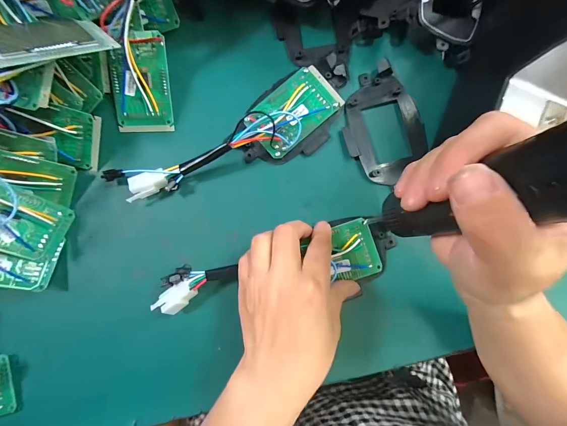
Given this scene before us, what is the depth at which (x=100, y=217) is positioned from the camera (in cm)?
25.9

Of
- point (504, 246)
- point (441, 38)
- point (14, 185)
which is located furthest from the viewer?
point (441, 38)

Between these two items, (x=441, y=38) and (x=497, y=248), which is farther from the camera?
(x=441, y=38)

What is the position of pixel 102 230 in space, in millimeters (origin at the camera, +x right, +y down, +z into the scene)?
(-165, 16, 260)

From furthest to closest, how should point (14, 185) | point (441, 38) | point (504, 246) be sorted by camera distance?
1. point (441, 38)
2. point (14, 185)
3. point (504, 246)

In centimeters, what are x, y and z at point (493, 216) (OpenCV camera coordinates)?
(8.1, 0.1, 11.0)

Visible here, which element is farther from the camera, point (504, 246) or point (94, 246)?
point (94, 246)

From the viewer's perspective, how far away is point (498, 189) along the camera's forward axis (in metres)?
0.109

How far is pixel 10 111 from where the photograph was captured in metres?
0.215

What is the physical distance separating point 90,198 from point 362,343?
27.8 centimetres

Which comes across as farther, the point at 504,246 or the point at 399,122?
the point at 399,122

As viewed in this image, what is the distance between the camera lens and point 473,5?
254mm

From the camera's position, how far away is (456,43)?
0.819 feet

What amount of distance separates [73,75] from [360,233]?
0.898 ft

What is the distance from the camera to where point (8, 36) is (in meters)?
0.211

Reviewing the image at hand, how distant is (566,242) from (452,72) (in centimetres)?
21.1

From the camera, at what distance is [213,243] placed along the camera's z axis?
27.2cm

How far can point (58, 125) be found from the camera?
235 mm

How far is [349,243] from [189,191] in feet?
0.492

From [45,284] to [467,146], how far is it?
315 mm

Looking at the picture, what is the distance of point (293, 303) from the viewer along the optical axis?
18.6 cm

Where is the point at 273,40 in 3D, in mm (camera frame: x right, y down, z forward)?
(-10, -162, 268)

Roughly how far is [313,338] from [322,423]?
13.9cm
